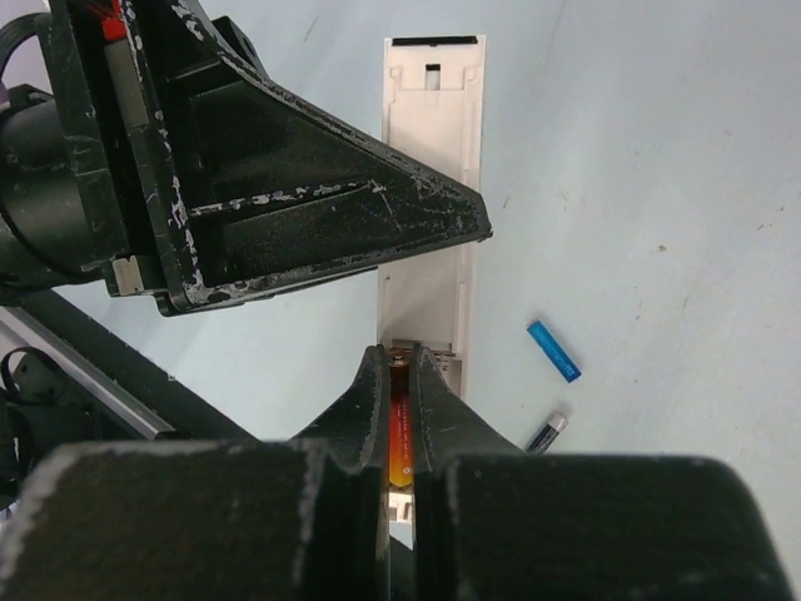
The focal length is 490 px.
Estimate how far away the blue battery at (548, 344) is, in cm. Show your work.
True span ≈ 4.3 cm
Edges: (532, 323), (575, 378)
Span in the image = √((575 − 532)² + (378 − 323)²) = 70 px
Distance = focal length × true span / span in the image = 490 × 4.3 / 70 = 30.1 cm
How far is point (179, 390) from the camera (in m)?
0.392
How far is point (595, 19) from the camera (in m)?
0.352
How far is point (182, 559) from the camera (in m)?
0.030
